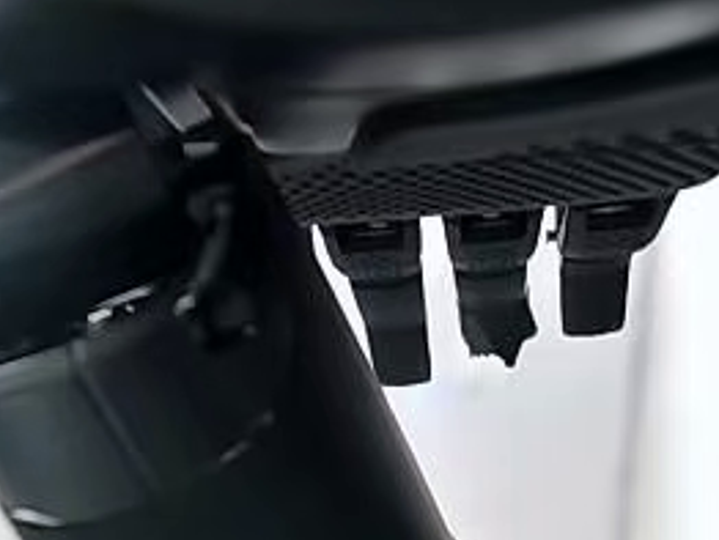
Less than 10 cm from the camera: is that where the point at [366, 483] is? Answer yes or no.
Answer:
yes
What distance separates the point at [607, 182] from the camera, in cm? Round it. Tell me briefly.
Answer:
The distance from the camera to the point at [607, 182] is 8 cm.
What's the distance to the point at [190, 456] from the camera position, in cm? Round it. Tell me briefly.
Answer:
In this image, the depth of the point at [190, 456] is roughly 6 cm.
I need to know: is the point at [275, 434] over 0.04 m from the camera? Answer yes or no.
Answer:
yes
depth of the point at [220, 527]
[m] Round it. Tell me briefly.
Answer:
The camera sees the point at [220, 527] at a depth of 0.07 m.
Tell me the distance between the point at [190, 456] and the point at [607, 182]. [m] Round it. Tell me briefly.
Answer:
As the crow flies, the point at [190, 456] to the point at [607, 182] is 0.05 m.
